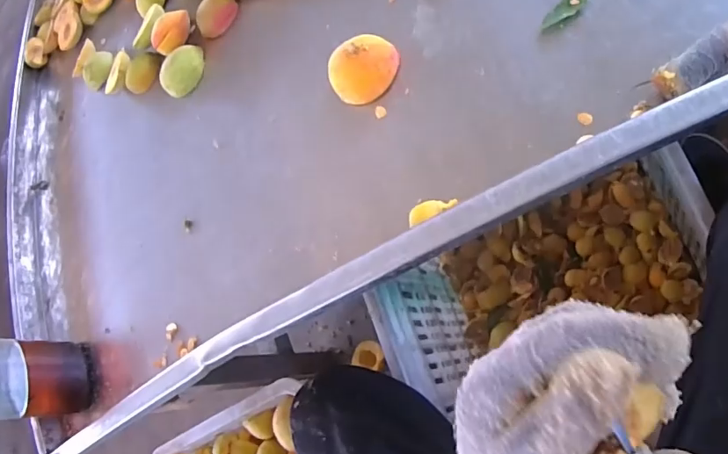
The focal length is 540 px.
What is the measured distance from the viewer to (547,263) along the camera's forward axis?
2.332 ft

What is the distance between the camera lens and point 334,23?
522 millimetres

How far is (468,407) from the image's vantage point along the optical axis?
0.670 feet

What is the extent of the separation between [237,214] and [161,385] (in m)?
0.184

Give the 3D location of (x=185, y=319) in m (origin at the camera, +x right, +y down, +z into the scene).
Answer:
(-0.199, 0.095, 0.561)

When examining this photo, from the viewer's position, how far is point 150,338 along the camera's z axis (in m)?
0.593

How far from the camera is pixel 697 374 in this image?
0.299 m

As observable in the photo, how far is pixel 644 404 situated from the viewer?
7.56 inches

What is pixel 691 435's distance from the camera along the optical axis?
295 millimetres

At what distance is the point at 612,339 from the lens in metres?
0.176

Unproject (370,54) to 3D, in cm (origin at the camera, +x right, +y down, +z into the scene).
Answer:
(0.0, -14.6, 44.6)

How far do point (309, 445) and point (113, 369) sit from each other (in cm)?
32.6

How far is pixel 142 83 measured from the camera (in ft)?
2.148

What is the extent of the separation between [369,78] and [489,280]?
383 millimetres

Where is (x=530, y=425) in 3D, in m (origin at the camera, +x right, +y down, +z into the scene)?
(0.058, 0.073, 0.180)

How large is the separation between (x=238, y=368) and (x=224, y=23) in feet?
1.372
